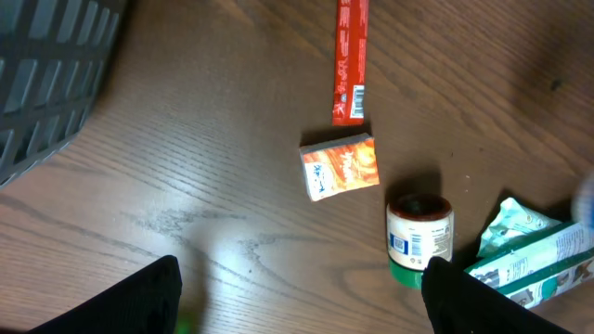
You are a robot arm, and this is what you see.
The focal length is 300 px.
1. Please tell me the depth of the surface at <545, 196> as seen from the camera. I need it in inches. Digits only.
15.3
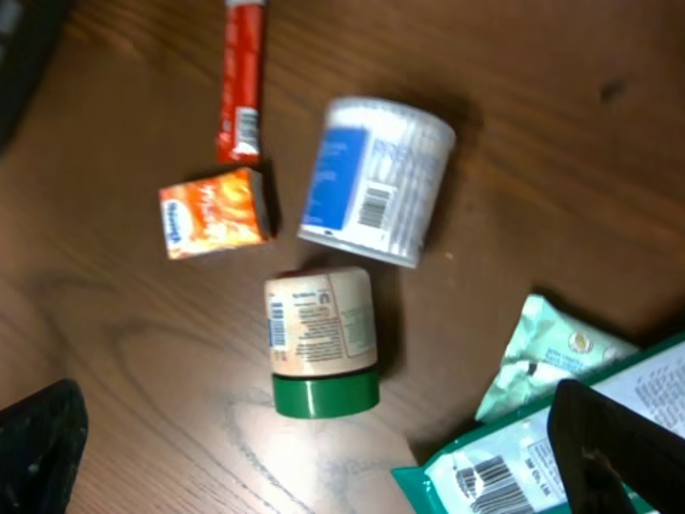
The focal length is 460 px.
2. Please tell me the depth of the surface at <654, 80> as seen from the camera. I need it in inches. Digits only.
11.6
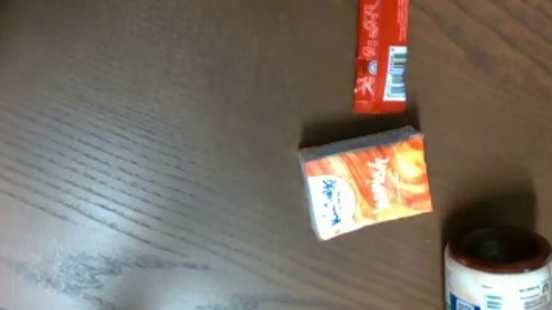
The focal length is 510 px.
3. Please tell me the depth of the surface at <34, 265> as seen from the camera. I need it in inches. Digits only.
12.3
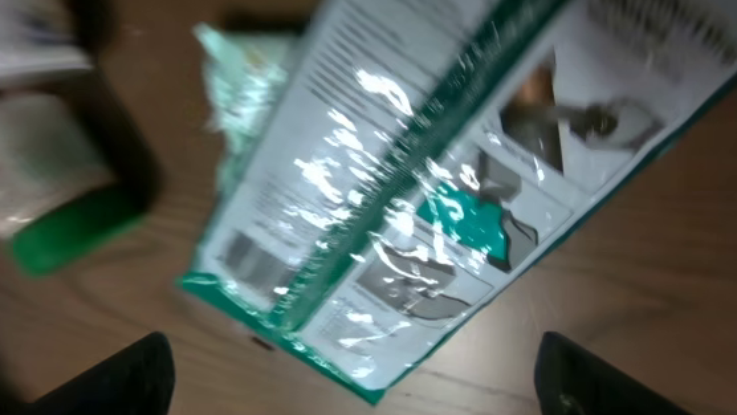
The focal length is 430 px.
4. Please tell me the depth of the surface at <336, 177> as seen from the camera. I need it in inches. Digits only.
7.3
